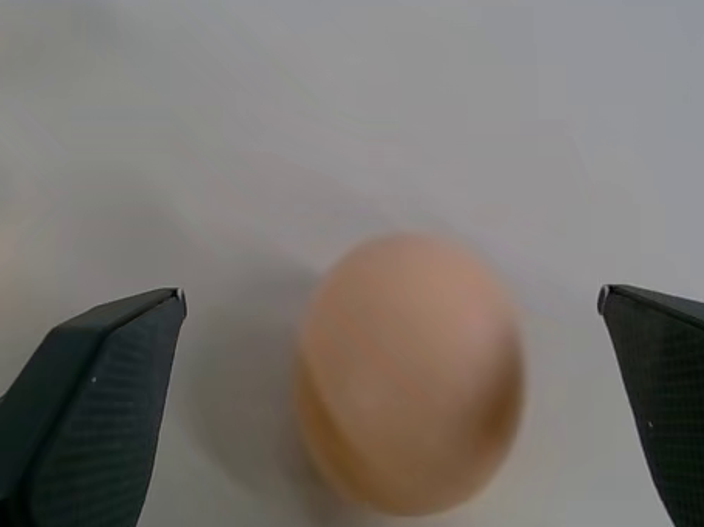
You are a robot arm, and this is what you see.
Say the depth of pixel (242, 467). Reply in plain English. Answer: The range from the camera to pixel (242, 467) is 11.6 cm.
Give me the depth of pixel (406, 325). Reply in plain English. Answer: The camera sees pixel (406, 325) at a depth of 10.3 cm.
From the camera's viewpoint, is pixel (364, 357) closer in than pixel (95, 509)? (yes/no) Answer: no
How far off is pixel (140, 339) from whoever took this picture? Reply in plain English. Answer: The camera is separated from pixel (140, 339) by 8.3 cm.
